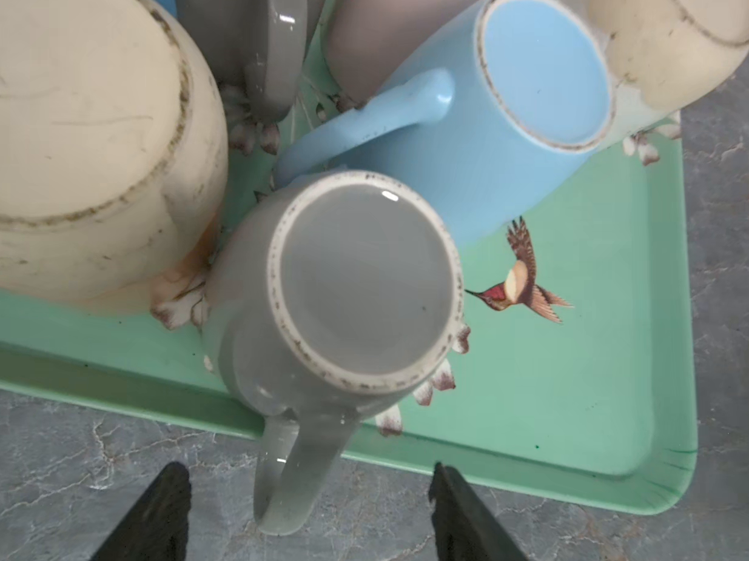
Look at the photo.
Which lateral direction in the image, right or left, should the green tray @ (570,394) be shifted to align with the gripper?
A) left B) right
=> A
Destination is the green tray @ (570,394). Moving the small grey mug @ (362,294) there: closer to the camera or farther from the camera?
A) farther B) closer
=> A
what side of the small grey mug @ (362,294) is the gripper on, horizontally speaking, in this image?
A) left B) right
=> A
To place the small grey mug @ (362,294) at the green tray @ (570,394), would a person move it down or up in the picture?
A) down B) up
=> A
